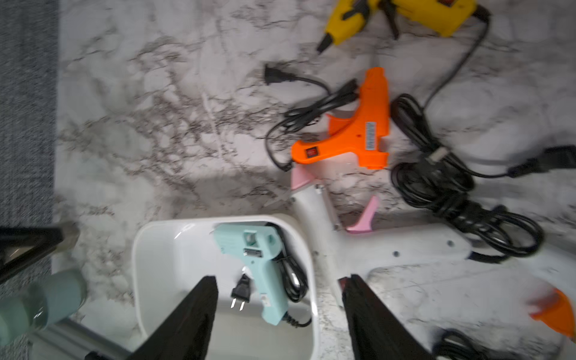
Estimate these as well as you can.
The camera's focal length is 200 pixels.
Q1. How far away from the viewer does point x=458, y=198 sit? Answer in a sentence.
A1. Point x=458, y=198 is at a depth of 19.8 cm.

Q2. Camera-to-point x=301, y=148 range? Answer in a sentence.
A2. From the viewpoint of this photo, point x=301, y=148 is 24.5 cm away.

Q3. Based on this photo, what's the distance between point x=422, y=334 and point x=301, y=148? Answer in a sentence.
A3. As the crow flies, point x=422, y=334 to point x=301, y=148 is 24.2 cm.

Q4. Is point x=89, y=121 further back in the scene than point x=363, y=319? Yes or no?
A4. yes

